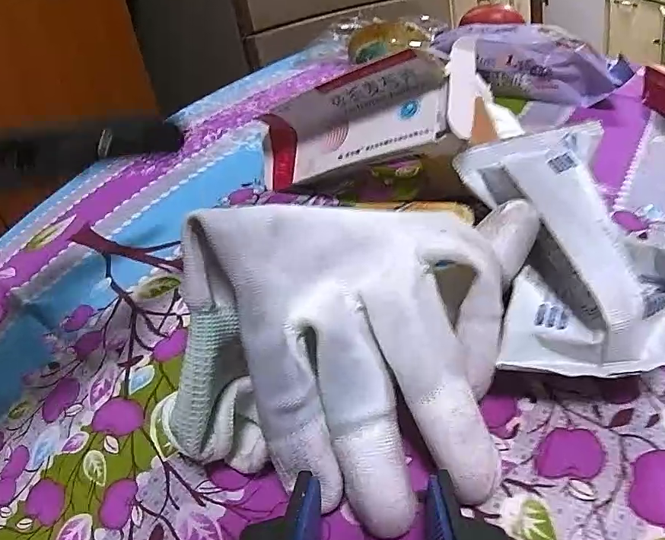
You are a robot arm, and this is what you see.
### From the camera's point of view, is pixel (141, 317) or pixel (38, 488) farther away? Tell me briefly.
Of pixel (38, 488) and pixel (141, 317), the one farther from the camera is pixel (141, 317).

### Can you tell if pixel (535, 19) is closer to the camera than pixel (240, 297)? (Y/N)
N

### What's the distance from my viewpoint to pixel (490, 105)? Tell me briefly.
Pixel (490, 105) has a depth from the camera of 27.3cm.

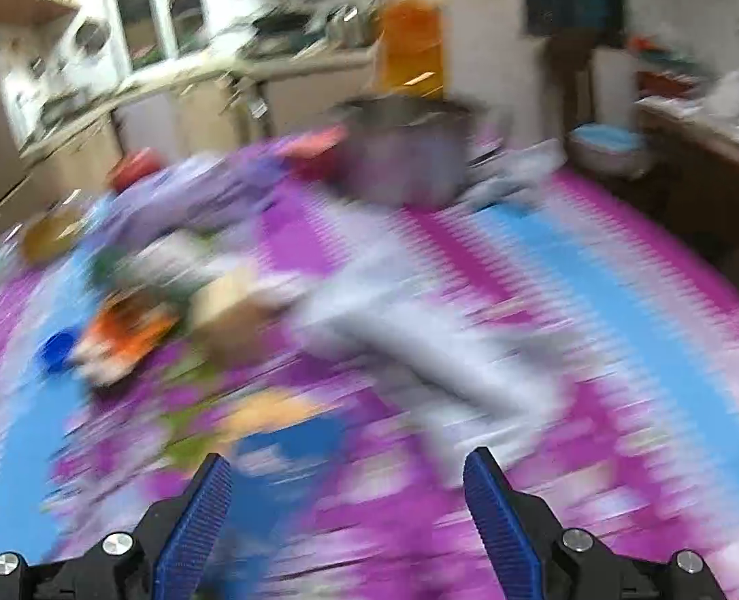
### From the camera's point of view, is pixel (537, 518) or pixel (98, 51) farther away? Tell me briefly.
Of pixel (98, 51) and pixel (537, 518), the one farther from the camera is pixel (98, 51).

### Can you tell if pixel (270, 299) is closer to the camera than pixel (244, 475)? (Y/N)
N

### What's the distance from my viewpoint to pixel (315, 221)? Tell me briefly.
Pixel (315, 221) has a depth from the camera of 36.2cm.

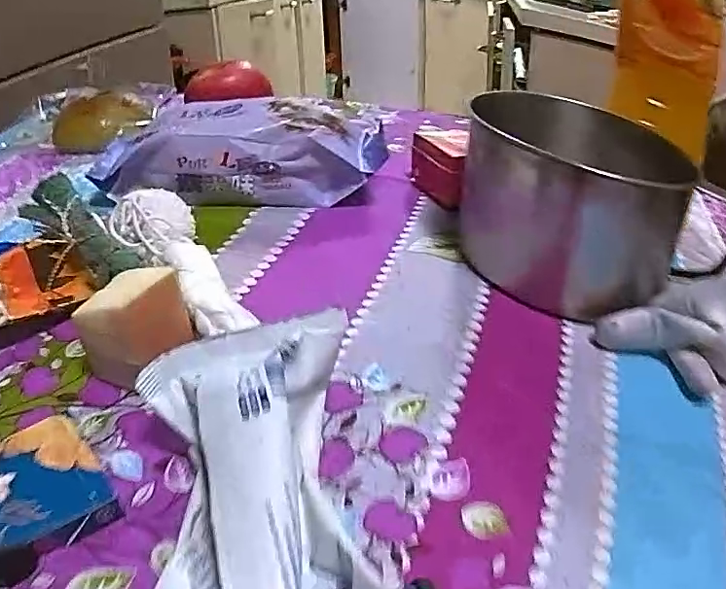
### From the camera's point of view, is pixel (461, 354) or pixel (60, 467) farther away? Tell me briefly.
Of pixel (60, 467) and pixel (461, 354), the one farther from the camera is pixel (461, 354).

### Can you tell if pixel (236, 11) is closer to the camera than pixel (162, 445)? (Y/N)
N

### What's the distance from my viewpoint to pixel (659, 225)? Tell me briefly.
Pixel (659, 225) has a depth from the camera of 28.3cm.

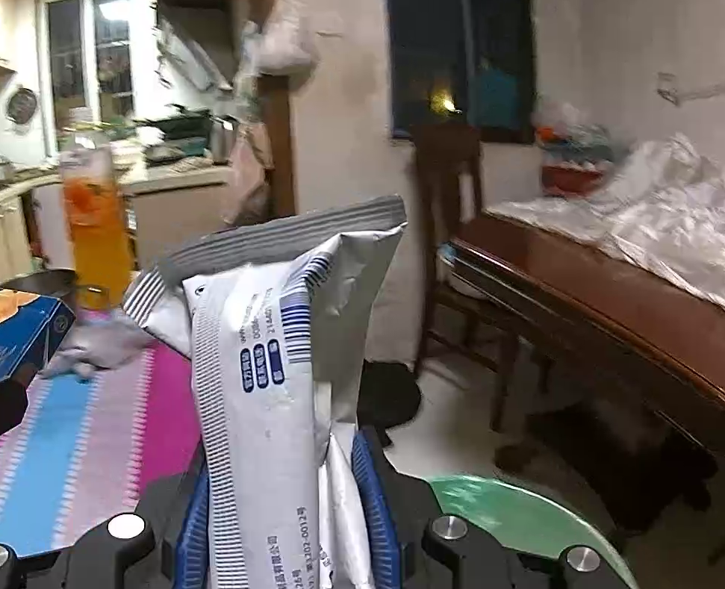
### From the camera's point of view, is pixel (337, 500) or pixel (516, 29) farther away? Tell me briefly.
Of pixel (516, 29) and pixel (337, 500), the one farther from the camera is pixel (516, 29).

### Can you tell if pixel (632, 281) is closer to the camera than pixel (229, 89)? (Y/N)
Y

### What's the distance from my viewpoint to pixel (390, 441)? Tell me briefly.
Pixel (390, 441) has a depth from the camera of 143.8cm.

